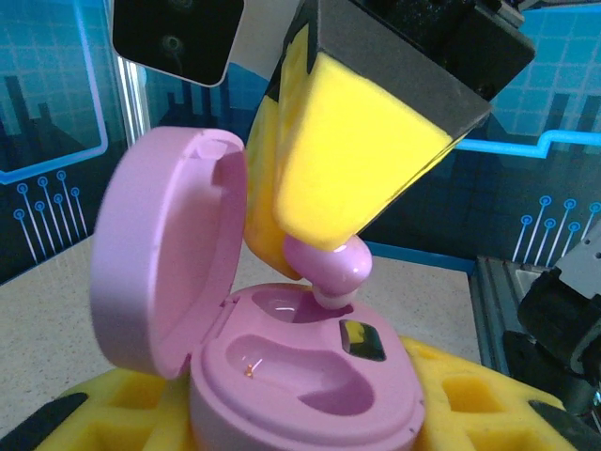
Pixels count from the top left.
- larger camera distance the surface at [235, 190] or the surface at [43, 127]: surface at [43, 127]
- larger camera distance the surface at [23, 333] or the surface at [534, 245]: surface at [534, 245]
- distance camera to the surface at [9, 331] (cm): 47.7
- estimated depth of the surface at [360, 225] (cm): 7.7
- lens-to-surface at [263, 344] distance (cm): 7.2
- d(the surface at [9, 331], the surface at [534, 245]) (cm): 82.3
